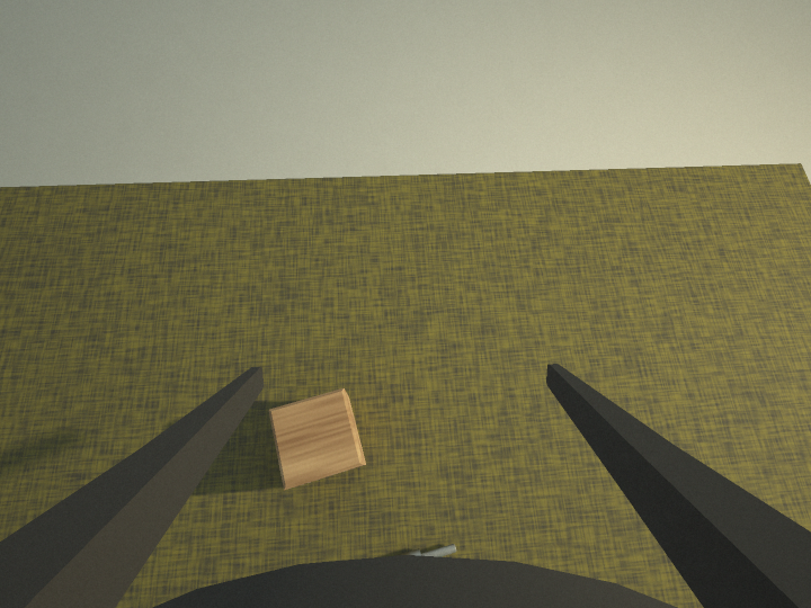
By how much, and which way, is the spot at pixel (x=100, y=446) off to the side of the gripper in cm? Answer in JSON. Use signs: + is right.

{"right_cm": -16.3}

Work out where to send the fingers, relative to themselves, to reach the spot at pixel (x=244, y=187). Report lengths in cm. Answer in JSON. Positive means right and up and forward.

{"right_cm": -10.7, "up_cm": 6.3, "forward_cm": 17.4}

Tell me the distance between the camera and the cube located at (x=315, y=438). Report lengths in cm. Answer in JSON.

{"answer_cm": 20.6}

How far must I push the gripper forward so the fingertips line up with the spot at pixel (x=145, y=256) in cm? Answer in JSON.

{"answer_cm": 14.3}

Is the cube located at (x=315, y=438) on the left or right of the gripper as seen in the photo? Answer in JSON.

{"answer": "left"}

